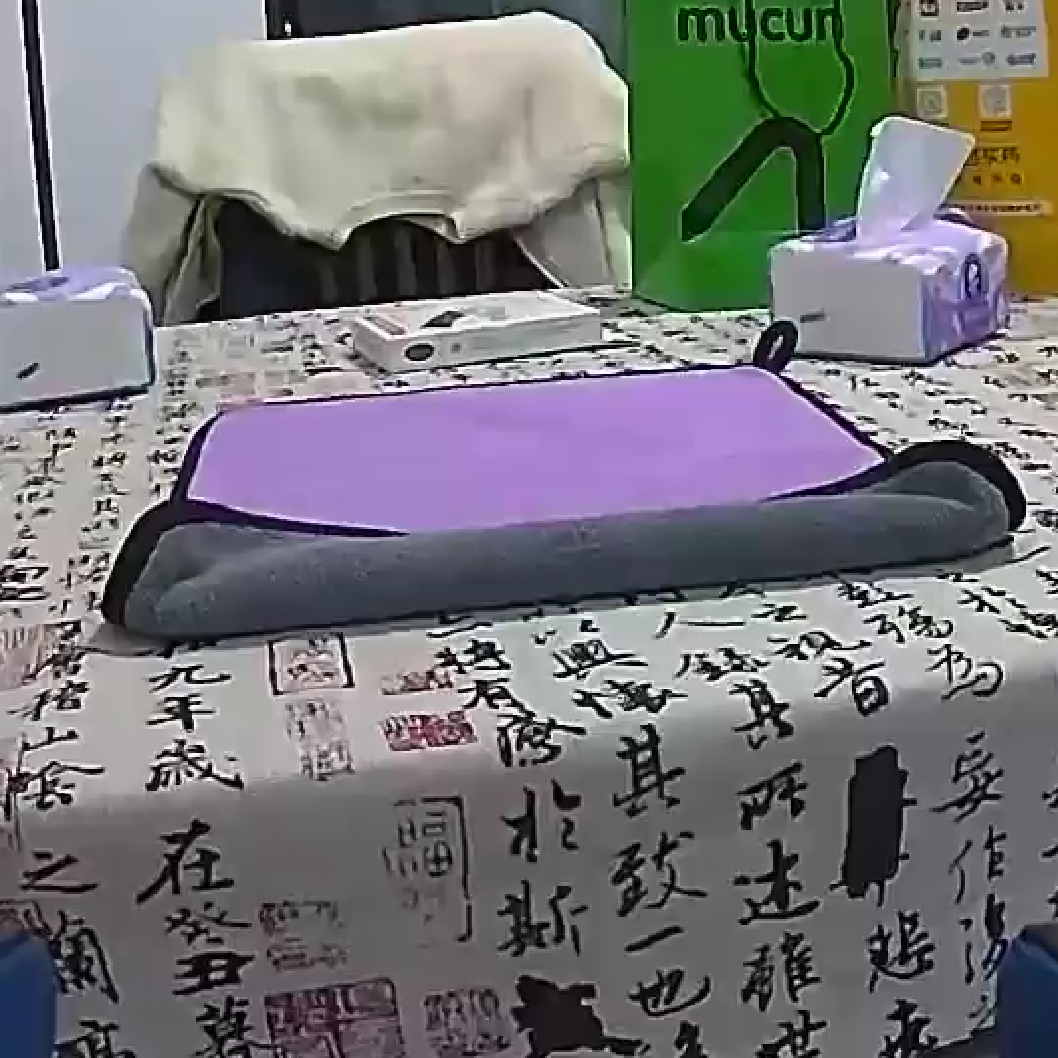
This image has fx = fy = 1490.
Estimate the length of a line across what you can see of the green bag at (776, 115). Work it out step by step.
True size ~ 17.9 cm
Opposite edges: (631, 118), (884, 113)
Size in the image = sqrt((884 - 631)**2 + (118 - 113)**2) = 253 px
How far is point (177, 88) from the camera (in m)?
1.70
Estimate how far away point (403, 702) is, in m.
0.39
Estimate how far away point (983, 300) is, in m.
0.83
